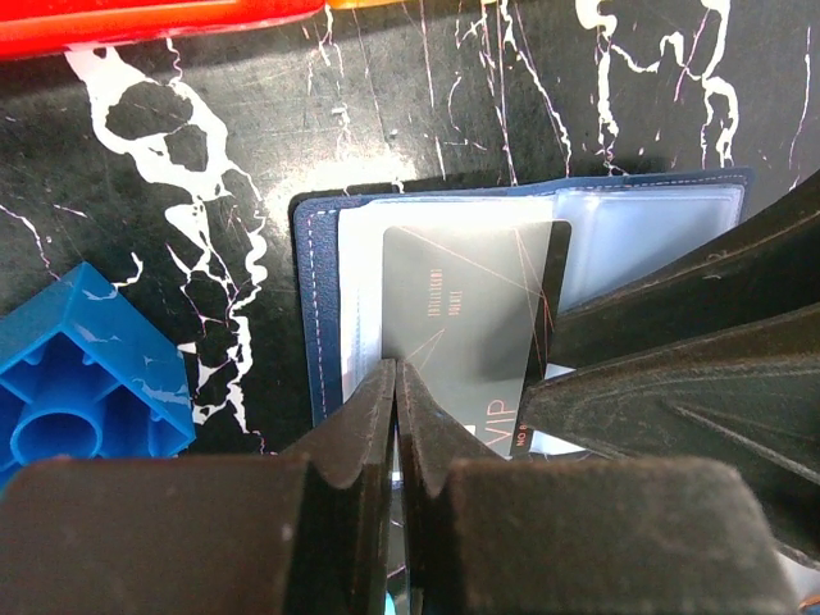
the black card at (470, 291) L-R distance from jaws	right by 2 cm
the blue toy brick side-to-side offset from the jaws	left by 6 cm
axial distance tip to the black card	2 cm
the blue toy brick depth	9 cm
